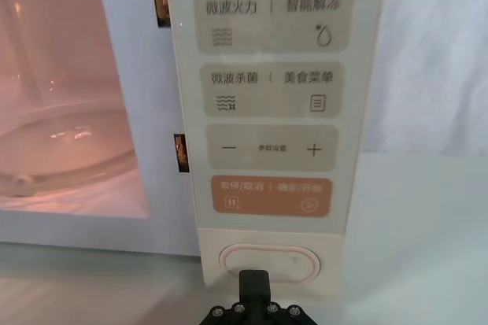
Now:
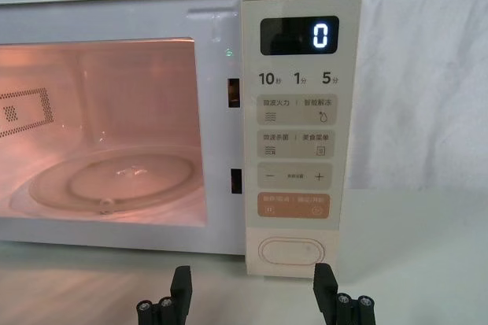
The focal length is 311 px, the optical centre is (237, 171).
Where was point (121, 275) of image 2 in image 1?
[35, 284]
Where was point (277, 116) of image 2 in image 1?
[235, 35]
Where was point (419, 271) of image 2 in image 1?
[458, 278]
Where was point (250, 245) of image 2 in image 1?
[205, 253]
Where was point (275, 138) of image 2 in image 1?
[234, 81]
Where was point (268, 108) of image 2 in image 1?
[217, 19]
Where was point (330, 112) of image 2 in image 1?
[337, 24]
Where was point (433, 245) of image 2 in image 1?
[474, 236]
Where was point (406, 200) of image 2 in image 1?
[433, 168]
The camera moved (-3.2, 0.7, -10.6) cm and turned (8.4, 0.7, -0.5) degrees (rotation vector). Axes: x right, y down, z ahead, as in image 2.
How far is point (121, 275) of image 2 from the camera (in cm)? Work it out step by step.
In image 1: (35, 284)
Lens distortion: small
Without the rotation = (35, 284) rotated by (-8.4, -0.7, 0.5) degrees = (14, 338)
Parallax in x = 14 − 121 = -107 px
Pixels from centre = 14 − 237 = -223 px
Depth = (focal length × move right − pixels from centre × move ahead) ÷ parallax = (311 × (-3.2) − (-223) × (-10.6)) ÷ (-107) = (-995.2 − 2363.8) ÷ (-107) = -3359 ÷ (-107) = 31.4 cm
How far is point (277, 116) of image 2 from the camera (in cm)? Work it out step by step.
In image 1: (235, 35)
Lens distortion: small
Without the rotation = (235, 35) rotated by (-8.4, -0.7, 0.5) degrees = (232, 86)
Parallax in x = 232 − 277 = -45 px
Pixels from centre = 232 − 237 = -5 px
Depth = (focal length × move right − pixels from centre × move ahead) ÷ parallax = (311 × (-3.2) − (-5) × (-10.6)) ÷ (-45) = (-995.2 − 53) ÷ (-45) = -1048.2 ÷ (-45) = 23.3 cm
